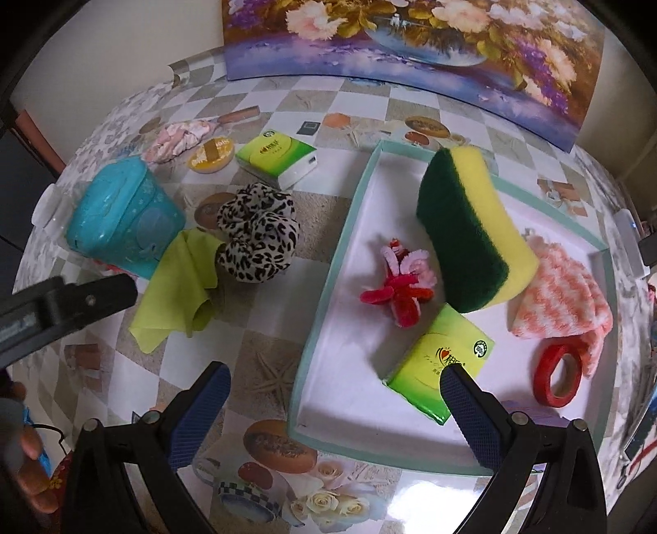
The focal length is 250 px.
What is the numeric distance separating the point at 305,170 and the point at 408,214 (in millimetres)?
99

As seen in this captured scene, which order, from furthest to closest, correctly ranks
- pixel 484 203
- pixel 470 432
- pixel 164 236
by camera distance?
pixel 164 236, pixel 484 203, pixel 470 432

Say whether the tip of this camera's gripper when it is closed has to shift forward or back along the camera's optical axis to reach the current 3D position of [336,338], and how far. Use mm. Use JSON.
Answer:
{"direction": "forward", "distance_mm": 39}

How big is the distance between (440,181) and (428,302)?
0.084 m

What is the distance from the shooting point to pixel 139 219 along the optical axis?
0.142 m

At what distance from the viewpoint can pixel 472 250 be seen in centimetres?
12.1

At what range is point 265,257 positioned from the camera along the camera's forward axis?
154mm

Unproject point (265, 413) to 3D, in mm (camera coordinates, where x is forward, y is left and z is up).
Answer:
(157, 47, -86)

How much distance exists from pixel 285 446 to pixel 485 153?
1.131 ft

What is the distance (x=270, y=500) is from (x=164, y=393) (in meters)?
0.118

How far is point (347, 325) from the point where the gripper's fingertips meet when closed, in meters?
0.044

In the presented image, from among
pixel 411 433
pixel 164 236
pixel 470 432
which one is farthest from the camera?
pixel 164 236

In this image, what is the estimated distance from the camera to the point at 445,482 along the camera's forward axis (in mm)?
134

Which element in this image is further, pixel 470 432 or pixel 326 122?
pixel 326 122

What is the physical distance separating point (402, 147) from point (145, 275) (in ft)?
0.806

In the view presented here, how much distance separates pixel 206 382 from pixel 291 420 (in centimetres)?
6.8

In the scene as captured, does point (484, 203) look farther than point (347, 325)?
No

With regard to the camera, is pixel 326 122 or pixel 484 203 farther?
pixel 326 122

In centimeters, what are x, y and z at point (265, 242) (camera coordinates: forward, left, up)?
(16.0, 4.4, 3.1)

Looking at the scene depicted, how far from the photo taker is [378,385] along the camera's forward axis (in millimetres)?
159

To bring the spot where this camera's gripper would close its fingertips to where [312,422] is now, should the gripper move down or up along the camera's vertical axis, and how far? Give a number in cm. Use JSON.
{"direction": "down", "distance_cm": 5.3}

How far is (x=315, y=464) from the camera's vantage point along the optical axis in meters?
0.145

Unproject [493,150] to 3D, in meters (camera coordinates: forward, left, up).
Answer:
(0.222, -0.191, 0.165)

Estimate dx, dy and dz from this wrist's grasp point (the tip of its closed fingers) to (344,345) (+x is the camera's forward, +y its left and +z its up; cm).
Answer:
(3.8, -0.7, -0.1)

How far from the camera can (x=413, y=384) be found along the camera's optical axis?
0.135m

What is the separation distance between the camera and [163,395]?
160 millimetres

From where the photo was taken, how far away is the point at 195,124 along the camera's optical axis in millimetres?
226
